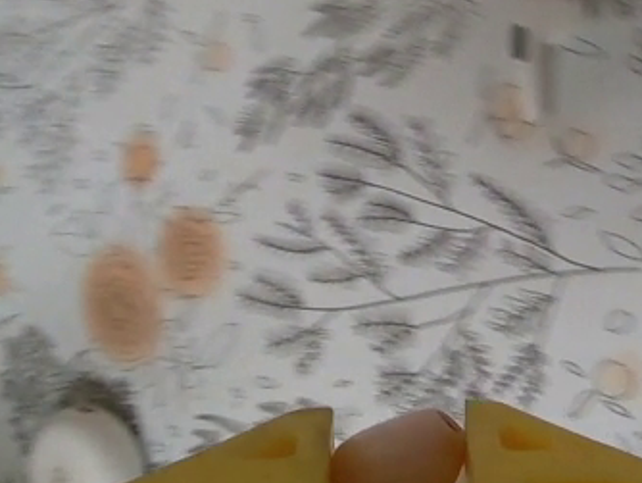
> Figure out the depth difference between point column 423, row 239 and the closer point column 546, row 476
about 4.9 in
> Find the distance between point column 214, row 122 and the camera.
about 9.4 in
> Estimate the camera's range to point column 271, row 16.
about 8.6 in
> What distance is point column 54, row 76 from the camera at?
about 11.2 in
> Quick check: how far is point column 423, row 239 from point column 271, row 16?
about 3.2 in
